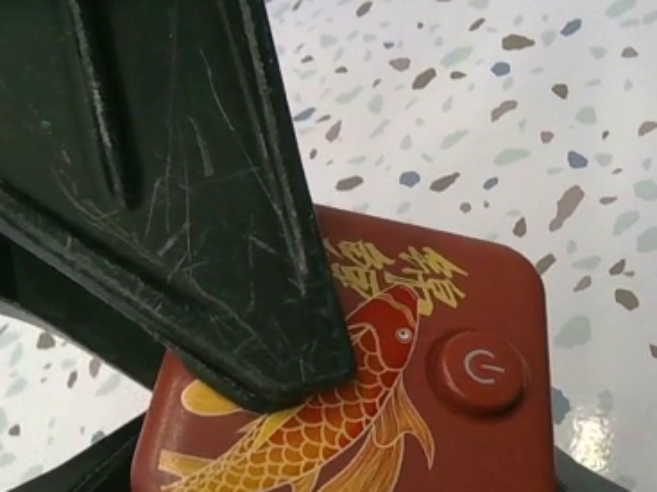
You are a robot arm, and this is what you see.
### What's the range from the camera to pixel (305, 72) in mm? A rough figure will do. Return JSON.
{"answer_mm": 585}

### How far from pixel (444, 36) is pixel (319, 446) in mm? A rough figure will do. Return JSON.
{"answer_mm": 478}

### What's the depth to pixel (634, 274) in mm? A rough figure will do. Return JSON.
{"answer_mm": 321}

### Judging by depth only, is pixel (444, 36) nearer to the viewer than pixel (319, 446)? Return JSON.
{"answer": false}

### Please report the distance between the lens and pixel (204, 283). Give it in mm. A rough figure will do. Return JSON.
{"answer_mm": 89}

